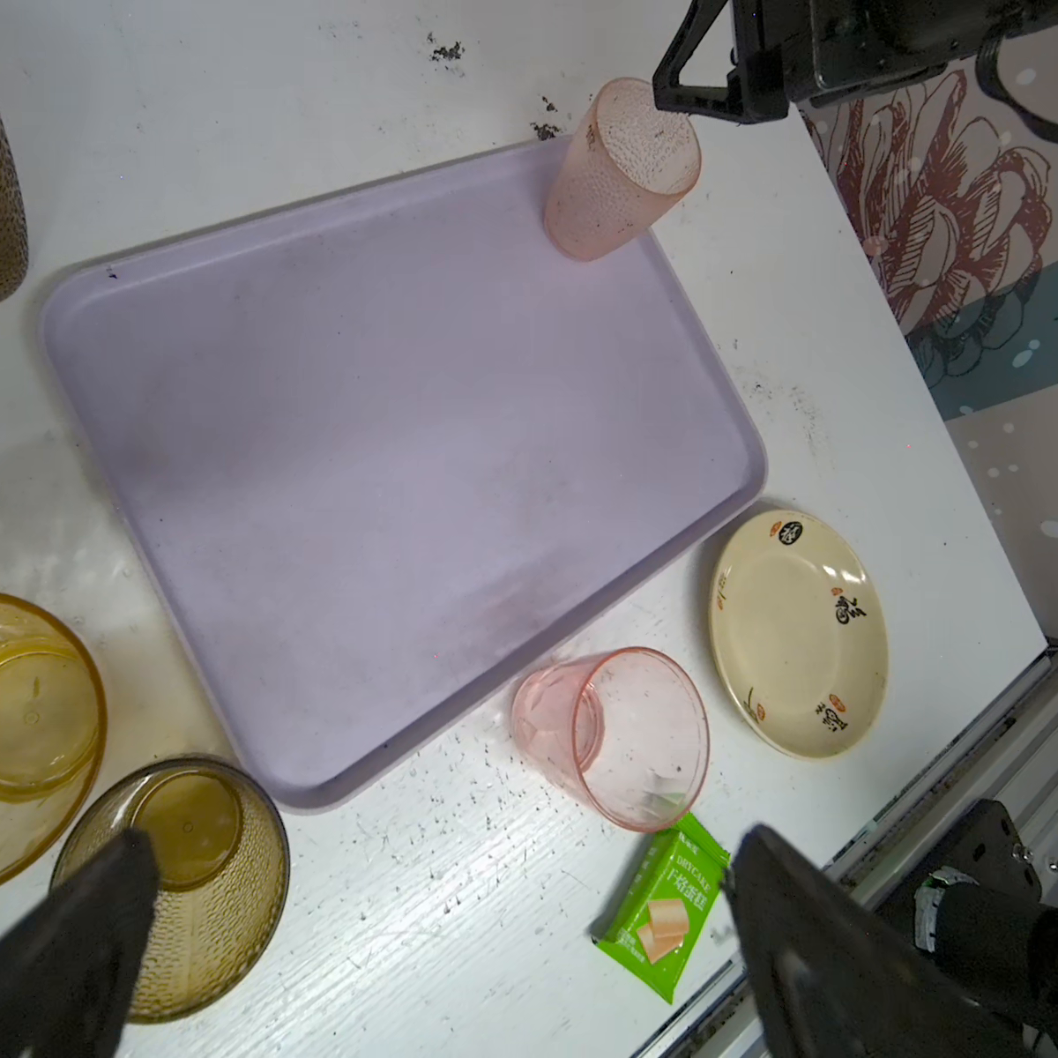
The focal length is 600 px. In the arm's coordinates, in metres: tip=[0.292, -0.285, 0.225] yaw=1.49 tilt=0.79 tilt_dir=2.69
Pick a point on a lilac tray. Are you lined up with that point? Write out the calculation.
Lilac tray: at (419, 428)
Where the gripper would land if lowered straight down: (286, 744)
Gap right in the picture: about 0.064 m
Gap up in the picture: about 0.158 m
Picture right, in the arm's axes = (cos(yaw), sin(yaw)) = (cos(1.49), sin(1.49)) = (0.081, 0.997)
Picture up, in the arm's axes = (-sin(yaw), cos(yaw)) = (-0.997, 0.081)
Move = gap right * picture right + gap up * picture up = 0.064 * (0.081, 0.997) + 0.158 * (-0.997, 0.081) = (-0.152, 0.077) m
New position = tip + move = (0.292, -0.285) + (-0.152, 0.077) = (0.140, -0.208) m
Length of the move = sqrt((-0.152)^2 + 0.077^2) = 0.170 m
Lined up (within 0.02 m)? 0.170 >= 0.02, so no
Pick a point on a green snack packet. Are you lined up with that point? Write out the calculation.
Green snack packet: at (648, 942)
Where the gripper would land if lowered straight down: (286, 744)
Gap right in the picture: about 0.190 m
Gap up in the picture: about -0.099 m
Picture right, in the arm's axes = (cos(yaw), sin(yaw)) = (cos(1.49), sin(1.49)) = (0.081, 0.997)
Picture up, in the arm's axes = (-sin(yaw), cos(yaw)) = (-0.997, 0.081)
Move = gap right * picture right + gap up * picture up = 0.190 * (0.081, 0.997) + (-0.099) * (-0.997, 0.081) = (0.114, 0.181) m
New position = tip + move = (0.292, -0.285) + (0.114, 0.181) = (0.406, -0.104) m
Length of the move = sqrt(0.114^2 + 0.181^2) = 0.214 m
Lined up (within 0.02 m)? 0.214 >= 0.02, so no
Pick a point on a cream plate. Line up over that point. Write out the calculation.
Cream plate: at (794, 604)
Where the gripper would land if lowered straight down: (286, 744)
Gap right in the picture: about 0.335 m
Gap up in the picture: about 0.072 m
Picture right, in the arm's axes = (cos(yaw), sin(yaw)) = (cos(1.49), sin(1.49)) = (0.081, 0.997)
Picture up, in the arm's axes = (-sin(yaw), cos(yaw)) = (-0.997, 0.081)
Move = gap right * picture right + gap up * picture up = 0.335 * (0.081, 0.997) + 0.072 * (-0.997, 0.081) = (-0.045, 0.340) m
New position = tip + move = (0.292, -0.285) + (-0.045, 0.340) = (0.247, 0.055) m
Length of the move = sqrt((-0.045)^2 + 0.340^2) = 0.343 m
Lined up before the move (within 0.02 m)? 0.343 >= 0.02, so no
